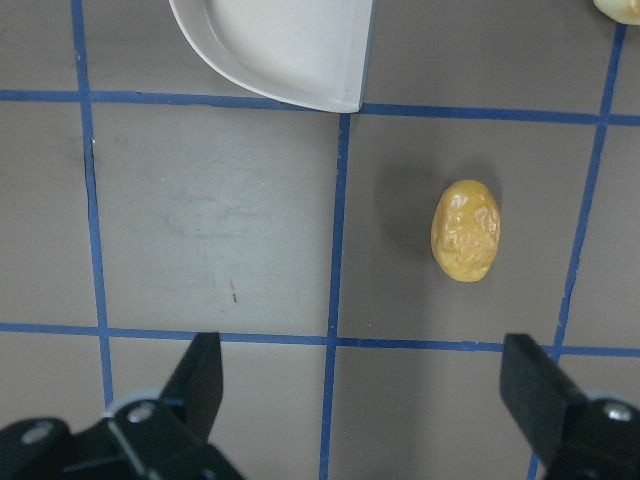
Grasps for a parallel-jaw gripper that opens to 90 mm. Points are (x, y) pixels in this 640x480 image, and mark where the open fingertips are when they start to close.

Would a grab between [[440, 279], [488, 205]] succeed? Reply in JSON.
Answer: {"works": false, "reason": "slips"}

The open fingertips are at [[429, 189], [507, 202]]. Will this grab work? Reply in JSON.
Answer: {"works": true}

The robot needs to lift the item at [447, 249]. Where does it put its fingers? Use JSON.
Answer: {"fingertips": [[427, 227], [502, 234]]}

